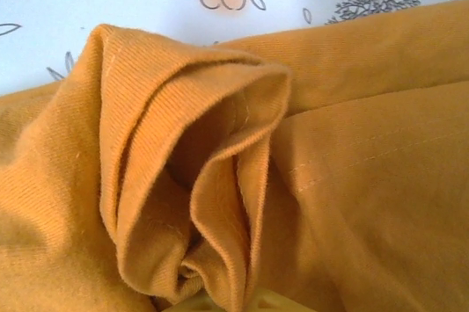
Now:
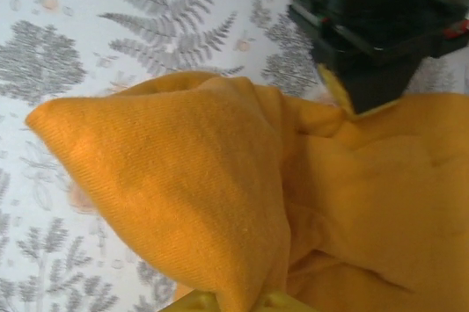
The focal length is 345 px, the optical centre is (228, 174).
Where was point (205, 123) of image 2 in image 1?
moved
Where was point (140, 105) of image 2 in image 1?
moved
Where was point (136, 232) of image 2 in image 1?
moved
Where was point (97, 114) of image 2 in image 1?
moved
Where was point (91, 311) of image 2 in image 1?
out of view
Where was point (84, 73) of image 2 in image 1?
out of view
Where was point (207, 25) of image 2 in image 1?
out of view
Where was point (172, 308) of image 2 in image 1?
on the gripper
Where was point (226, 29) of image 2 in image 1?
out of view
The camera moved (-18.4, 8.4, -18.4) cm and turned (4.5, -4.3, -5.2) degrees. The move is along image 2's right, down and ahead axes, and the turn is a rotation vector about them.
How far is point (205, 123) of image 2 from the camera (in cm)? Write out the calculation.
Match in image 1: it moved, so can't triangulate
Depth ≈ 8.2 cm
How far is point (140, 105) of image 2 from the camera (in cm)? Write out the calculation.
Match in image 1: it moved, so can't triangulate
Depth ≈ 7.5 cm
